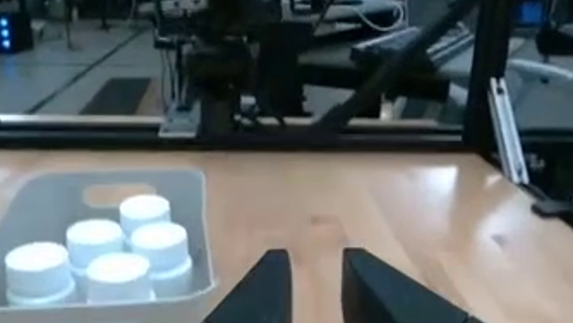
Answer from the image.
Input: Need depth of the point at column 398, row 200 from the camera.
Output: 60.9 cm
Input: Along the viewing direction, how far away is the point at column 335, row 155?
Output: 73.4 cm
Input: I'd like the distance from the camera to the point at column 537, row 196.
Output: 63.9 cm
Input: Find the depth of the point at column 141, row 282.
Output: 31.0 cm
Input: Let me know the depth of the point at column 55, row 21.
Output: 461.0 cm
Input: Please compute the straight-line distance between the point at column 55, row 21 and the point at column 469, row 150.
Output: 457.7 cm
